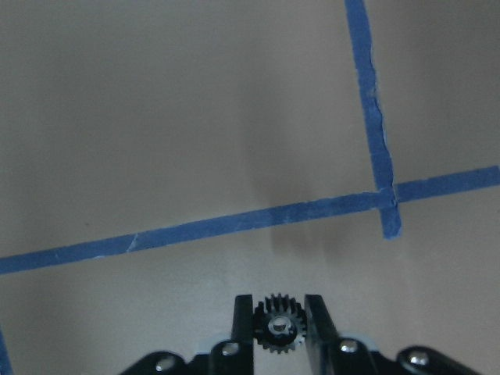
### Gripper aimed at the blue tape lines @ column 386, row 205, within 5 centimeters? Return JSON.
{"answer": false}

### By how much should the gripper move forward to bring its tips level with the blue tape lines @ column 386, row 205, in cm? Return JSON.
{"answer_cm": 3.2}

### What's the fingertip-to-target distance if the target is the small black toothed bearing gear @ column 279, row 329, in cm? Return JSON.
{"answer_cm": 2.2}

